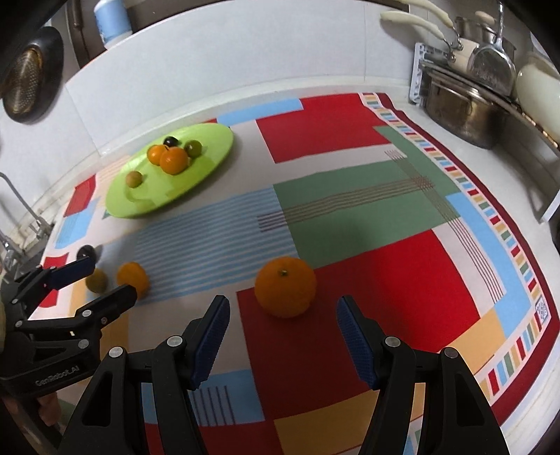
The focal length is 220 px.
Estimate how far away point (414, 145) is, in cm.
26.0
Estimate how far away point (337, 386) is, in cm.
11.4
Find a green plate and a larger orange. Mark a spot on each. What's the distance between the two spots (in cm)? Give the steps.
Green plate: pixel (160, 187), depth ≈ 25.3 cm
Larger orange: pixel (286, 283), depth ≈ 12.7 cm
Difference in the image plane ≈ 19.6 cm
Depth difference = 25.3 - 12.7 = 12.6 cm
Distance = √(difference in the image plane² + depth difference²) = √(19.6² + 12.6²) = 23.3 cm
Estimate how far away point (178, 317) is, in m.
0.153
